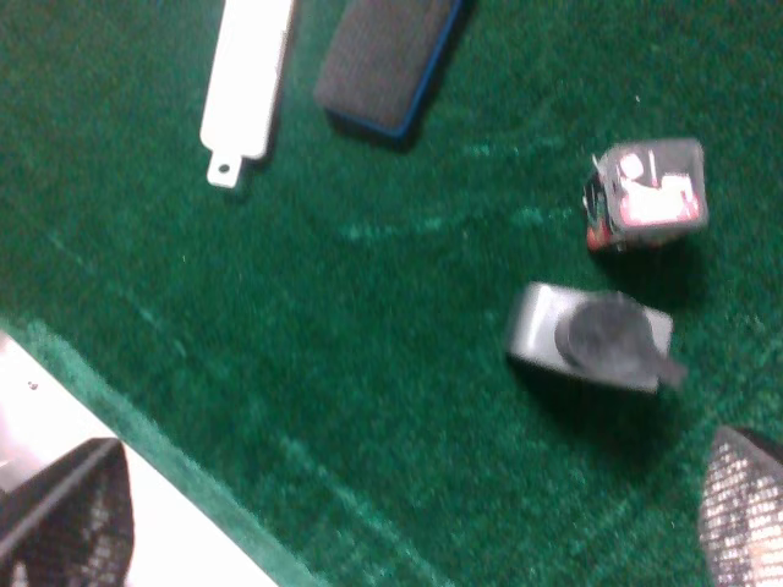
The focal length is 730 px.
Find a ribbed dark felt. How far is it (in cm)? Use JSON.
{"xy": [384, 42], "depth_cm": 40.6}
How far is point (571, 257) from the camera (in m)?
0.421
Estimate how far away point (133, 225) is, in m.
0.441
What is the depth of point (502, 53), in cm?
42.9
